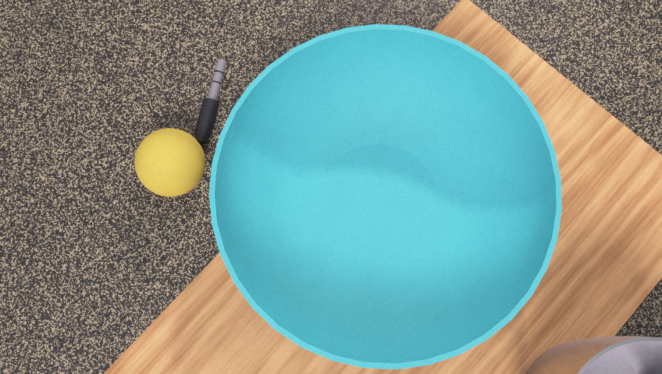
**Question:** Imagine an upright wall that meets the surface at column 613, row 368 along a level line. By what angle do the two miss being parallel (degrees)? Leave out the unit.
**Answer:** 90

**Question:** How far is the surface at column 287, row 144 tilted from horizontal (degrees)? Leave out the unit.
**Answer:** 38

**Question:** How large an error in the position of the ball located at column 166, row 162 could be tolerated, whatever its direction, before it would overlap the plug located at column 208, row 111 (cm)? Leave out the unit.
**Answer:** 0.4

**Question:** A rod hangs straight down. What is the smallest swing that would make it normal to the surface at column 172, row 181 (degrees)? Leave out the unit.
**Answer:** 51

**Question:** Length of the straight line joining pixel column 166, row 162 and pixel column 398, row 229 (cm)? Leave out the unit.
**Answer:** 14.9

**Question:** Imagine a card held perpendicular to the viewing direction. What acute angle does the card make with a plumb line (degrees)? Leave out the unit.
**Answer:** 78

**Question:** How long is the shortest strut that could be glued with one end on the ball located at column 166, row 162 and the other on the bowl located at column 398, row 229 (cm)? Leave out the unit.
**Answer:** 2.3

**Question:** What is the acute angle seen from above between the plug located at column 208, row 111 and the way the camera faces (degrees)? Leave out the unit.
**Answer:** 14

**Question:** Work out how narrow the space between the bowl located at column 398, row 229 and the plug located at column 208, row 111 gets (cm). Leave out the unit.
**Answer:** 4.0

